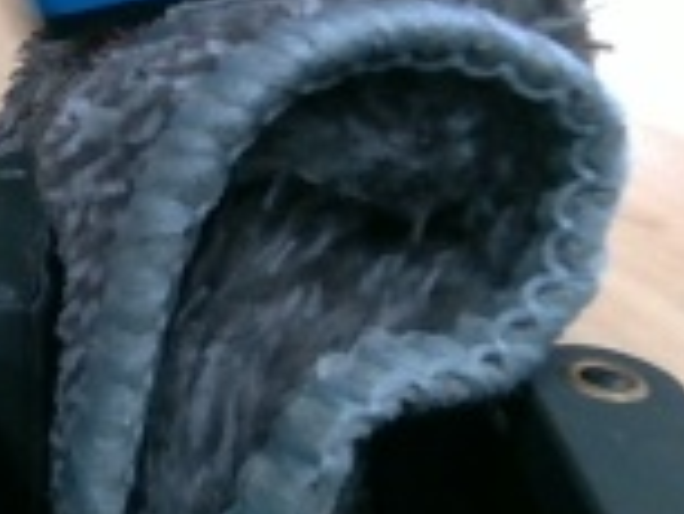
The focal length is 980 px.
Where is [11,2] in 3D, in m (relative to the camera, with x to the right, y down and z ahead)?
(-0.104, -0.081, 0.293)

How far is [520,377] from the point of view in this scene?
0.079 m

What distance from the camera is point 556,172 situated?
7.6cm

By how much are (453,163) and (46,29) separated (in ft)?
0.110

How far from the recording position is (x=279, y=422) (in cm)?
7.3

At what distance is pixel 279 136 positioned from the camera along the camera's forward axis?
0.239ft

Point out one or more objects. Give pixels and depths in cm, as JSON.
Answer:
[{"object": "folded grey cloth", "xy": [319, 283], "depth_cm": 7.7}]

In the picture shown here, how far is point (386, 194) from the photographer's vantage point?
0.250ft

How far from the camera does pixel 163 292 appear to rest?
0.067 meters

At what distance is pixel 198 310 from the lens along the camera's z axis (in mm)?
76

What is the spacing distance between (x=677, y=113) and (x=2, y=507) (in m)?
0.313

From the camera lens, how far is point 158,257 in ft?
0.217

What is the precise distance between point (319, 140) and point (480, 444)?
28 mm

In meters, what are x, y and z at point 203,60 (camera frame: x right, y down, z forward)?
(-0.009, -0.014, 0.066)
